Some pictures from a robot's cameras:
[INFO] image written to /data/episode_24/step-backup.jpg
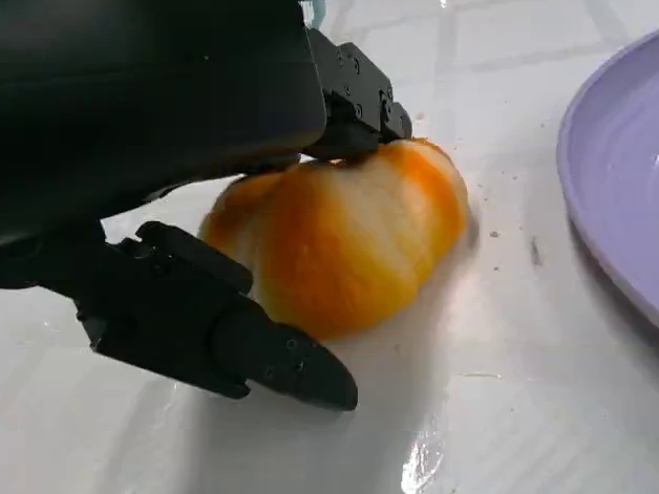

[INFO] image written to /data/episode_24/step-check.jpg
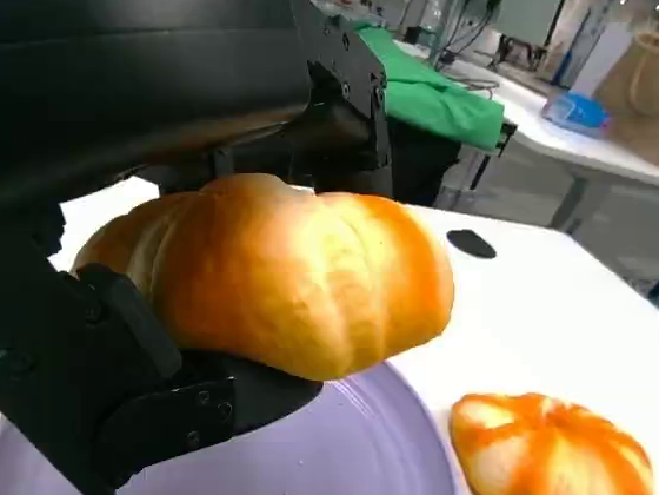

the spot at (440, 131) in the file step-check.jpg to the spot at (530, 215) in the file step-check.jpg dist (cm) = 230.1
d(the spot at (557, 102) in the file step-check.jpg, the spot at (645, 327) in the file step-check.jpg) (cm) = 81.4
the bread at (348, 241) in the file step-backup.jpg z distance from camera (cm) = 13.1
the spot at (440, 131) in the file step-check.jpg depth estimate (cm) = 75.9
